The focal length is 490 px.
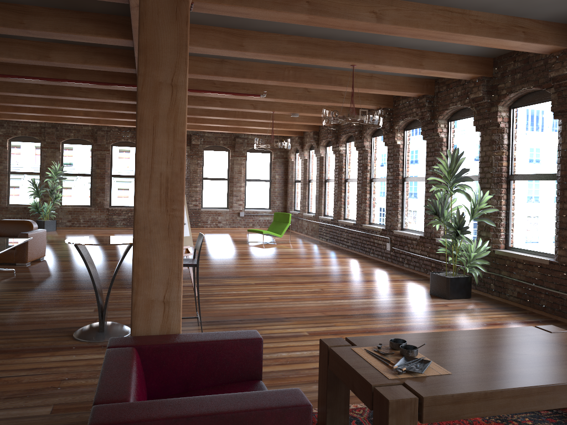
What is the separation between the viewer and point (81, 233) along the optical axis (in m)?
14.0

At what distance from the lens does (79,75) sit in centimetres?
822

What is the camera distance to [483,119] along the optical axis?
280 inches

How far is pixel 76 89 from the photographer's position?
9569 millimetres

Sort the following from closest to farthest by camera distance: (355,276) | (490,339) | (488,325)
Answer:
1. (490,339)
2. (488,325)
3. (355,276)

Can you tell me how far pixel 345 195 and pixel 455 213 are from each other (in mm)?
5306

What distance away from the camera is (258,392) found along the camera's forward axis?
6.88 ft

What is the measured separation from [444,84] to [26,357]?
6988mm

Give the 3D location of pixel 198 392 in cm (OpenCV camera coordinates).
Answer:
(-46, 110, 267)

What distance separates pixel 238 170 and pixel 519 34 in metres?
12.3

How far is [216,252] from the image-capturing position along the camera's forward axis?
35.8 ft

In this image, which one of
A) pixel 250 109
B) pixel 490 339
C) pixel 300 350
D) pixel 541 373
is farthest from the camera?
pixel 250 109

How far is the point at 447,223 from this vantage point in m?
6.72

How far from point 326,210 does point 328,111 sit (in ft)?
25.4

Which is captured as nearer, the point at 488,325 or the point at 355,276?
the point at 488,325

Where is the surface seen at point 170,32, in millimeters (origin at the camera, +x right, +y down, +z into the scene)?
(-668, -931, 2907)

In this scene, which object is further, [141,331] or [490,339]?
[490,339]

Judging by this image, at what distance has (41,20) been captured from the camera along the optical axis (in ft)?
17.7

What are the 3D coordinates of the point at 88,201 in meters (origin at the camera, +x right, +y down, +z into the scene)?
(-6.25, 0.38, 15.70)

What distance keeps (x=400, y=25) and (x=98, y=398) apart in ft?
14.1

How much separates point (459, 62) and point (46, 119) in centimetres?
1114

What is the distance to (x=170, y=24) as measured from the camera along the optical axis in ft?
9.54

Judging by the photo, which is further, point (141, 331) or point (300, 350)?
point (300, 350)
